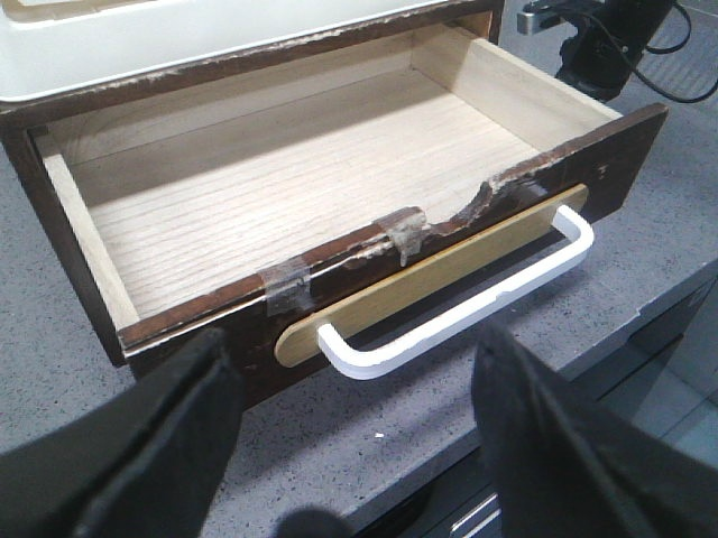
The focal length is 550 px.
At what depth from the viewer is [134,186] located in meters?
0.368

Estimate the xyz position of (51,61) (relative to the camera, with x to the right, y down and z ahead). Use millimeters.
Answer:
(-154, -91, 276)

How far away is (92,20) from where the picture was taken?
0.276 metres

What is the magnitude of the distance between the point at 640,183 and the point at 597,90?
105 mm

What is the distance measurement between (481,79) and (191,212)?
0.243 m

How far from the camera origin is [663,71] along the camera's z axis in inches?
29.84

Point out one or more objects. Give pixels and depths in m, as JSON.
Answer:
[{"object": "tan backing plate", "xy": [449, 263], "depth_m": 0.275}, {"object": "white bar handle", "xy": [476, 305], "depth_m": 0.259}, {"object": "drawer", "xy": [338, 202], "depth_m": 0.359}]

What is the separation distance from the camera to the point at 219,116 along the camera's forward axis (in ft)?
1.376

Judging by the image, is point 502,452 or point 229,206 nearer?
point 502,452

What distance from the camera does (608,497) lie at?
67mm

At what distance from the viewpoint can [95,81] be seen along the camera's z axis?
0.292 metres

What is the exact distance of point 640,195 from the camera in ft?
1.823

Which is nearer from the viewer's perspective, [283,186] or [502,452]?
[502,452]

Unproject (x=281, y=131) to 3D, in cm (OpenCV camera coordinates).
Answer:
(-6.0, -8.5, 41.7)

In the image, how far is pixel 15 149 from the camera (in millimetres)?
288

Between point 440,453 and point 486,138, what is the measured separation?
0.227 meters

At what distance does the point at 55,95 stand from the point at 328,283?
0.176m

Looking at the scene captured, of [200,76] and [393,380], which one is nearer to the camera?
[200,76]
